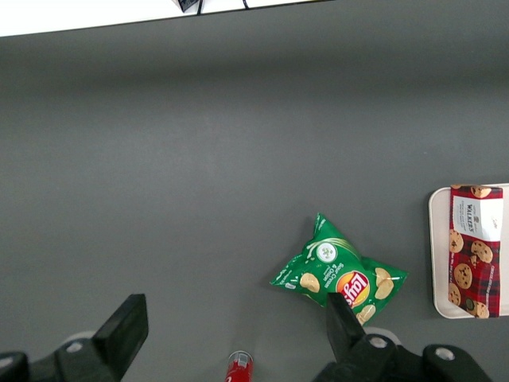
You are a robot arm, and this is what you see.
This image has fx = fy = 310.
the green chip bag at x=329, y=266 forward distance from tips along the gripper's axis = 37.7 cm
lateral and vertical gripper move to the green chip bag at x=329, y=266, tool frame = 14.7 cm to the right, 14.1 cm down
